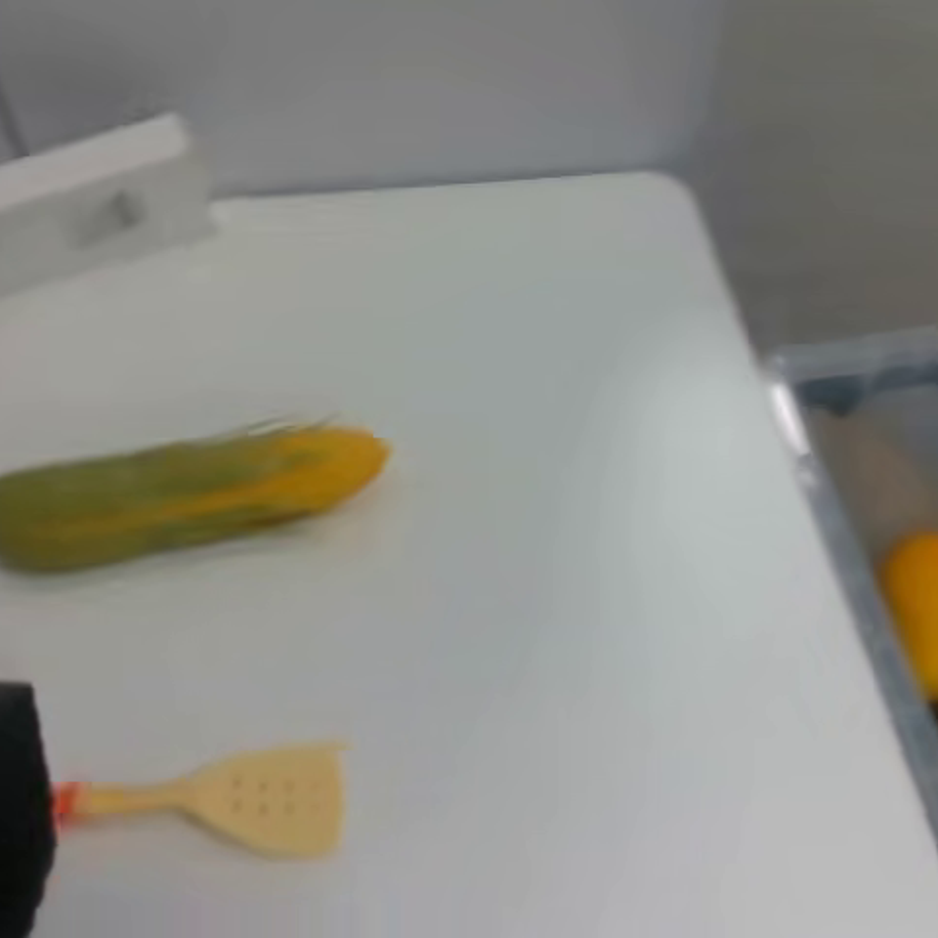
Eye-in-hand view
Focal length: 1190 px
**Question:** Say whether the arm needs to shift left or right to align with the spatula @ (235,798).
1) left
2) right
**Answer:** 1)

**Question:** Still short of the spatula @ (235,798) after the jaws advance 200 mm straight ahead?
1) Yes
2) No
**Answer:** 1)

